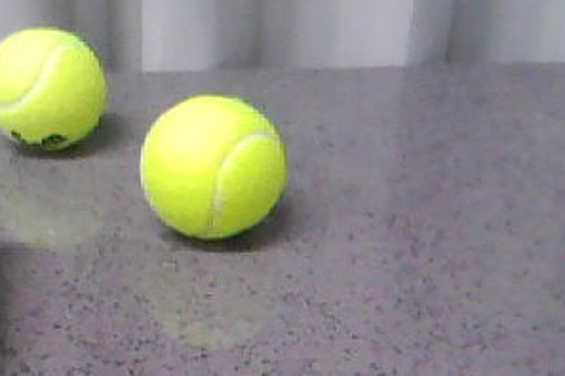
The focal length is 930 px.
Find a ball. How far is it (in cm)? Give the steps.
Position in the image: (212, 160)
Endpoints: (141, 167), (284, 167)
Span in pixels = 284 - 141 = 143 px
True span ≈ 6.5 cm
Distance from the camera = focal length × true span / span in pixels = 930 × 6.5 / 143 = 42.3 cm
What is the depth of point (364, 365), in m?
0.363
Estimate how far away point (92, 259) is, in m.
0.433
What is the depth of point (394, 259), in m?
0.433
